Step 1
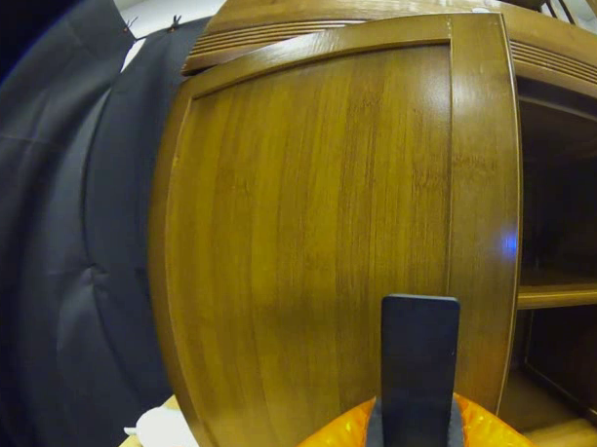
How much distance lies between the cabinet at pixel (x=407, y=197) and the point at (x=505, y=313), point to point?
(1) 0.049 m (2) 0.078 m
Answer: 2
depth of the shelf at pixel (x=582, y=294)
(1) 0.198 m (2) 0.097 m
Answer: 1
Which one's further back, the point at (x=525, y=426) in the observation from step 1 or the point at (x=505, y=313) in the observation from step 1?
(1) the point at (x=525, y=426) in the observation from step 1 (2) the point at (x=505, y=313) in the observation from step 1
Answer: 1
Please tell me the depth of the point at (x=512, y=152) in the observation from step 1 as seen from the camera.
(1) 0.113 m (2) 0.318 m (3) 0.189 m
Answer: 1
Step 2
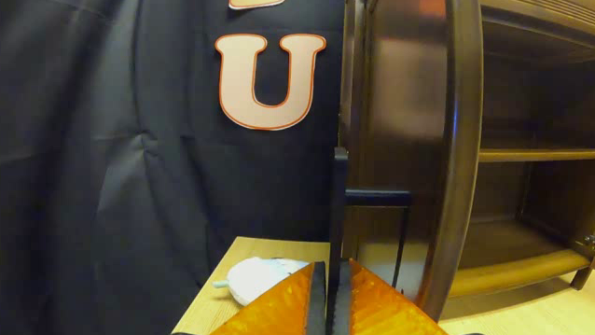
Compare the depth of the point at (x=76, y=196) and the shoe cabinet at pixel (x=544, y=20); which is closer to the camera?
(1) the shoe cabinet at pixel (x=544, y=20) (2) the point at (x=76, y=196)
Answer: 1
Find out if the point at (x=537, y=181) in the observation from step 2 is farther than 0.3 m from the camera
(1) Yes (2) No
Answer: 1
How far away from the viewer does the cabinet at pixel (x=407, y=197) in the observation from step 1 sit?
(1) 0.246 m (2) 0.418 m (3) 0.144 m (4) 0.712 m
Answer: 3
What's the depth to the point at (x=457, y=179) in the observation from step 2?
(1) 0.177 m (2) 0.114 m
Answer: 2
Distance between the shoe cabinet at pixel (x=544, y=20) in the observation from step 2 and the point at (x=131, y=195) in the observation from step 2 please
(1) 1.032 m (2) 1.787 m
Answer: 1
